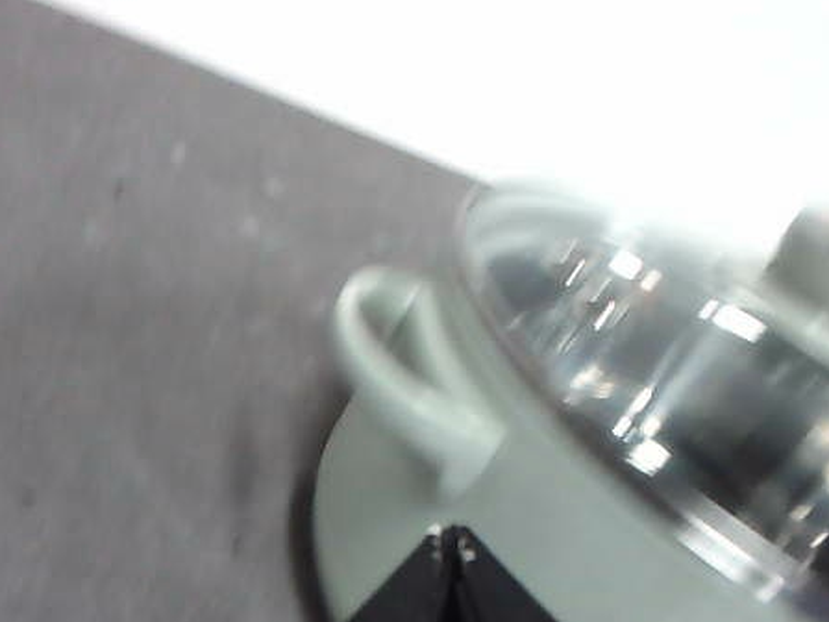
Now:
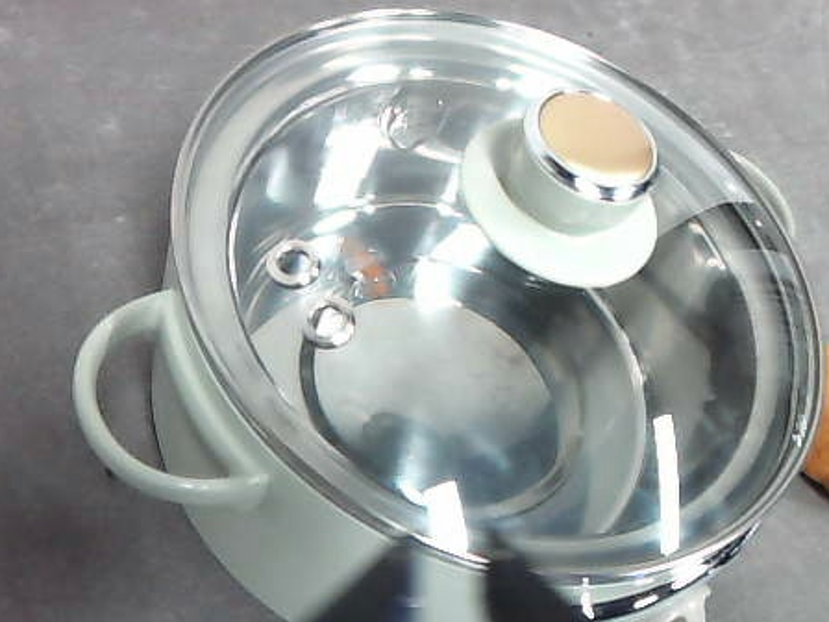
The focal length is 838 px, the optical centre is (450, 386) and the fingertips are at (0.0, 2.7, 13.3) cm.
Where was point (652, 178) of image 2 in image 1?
out of view
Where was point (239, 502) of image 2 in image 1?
[456, 462]
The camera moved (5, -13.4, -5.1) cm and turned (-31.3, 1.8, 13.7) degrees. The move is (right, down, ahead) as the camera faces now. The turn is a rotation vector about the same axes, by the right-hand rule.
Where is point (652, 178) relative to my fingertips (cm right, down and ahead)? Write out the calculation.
Match in image 1: out of view, so can't triangulate
Depth by eye ≈ 26.1 cm
Right of the camera = (x - centre x) × depth / focal length = (652 - 450) × 26.1 / 838 = 6.3 cm
Down from the camera = (y - centre y) × depth / focal length = (178 - 386) × 26.1 / 838 = -6.5 cm
From the fingertips = (right, down, depth) - fingertips = (6.3, -6.5, 26.1) - (0.0, 2.7, 13.3) = (6.3, -9.2, 12.8) cm
Is that point where the fingertips would close? no
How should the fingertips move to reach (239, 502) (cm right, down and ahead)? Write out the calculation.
Match in image 1: (456, 462)
Lens distortion: small
With the camera's turn undone = (456, 462) rotated by (31.3, -1.8, -13.7) degrees = (388, -21)
Shift in y = -21 - 502 = -523 px
Pixels from centre = -21 - 386 = -407 px
Depth = (focal length × move down - pixels from centre × move ahead) / shift = (838 × (-13.4) - (-407) × (-5.1)) / (-523) = (-11229.2 - 2075.7) / (-523) = -13304.9 / (-523) = 25.4 cm
Right of the camera = (x - centre x) × depth / focal length = (239 - 450) × 25.4 / 838 = -6.4 cm
Down from the camera = (y - centre y) × depth / focal length = (502 - 386) × 25.4 / 838 = 3.5 cm
From the fingertips = (right, down, depth) - fingertips = (-6.4, 3.5, 25.4) - (0.0, 2.7, 13.3) = (-6.4, 0.8, 12.1) cm
Is that point where the fingertips would close? no
